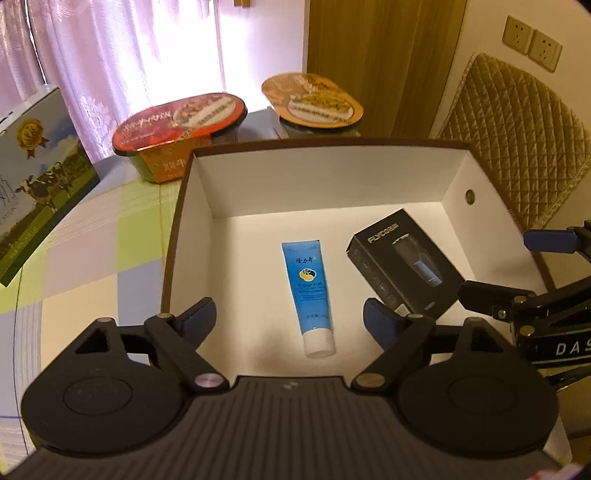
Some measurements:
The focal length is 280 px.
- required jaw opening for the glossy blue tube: 36 mm
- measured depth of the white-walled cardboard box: 316 mm
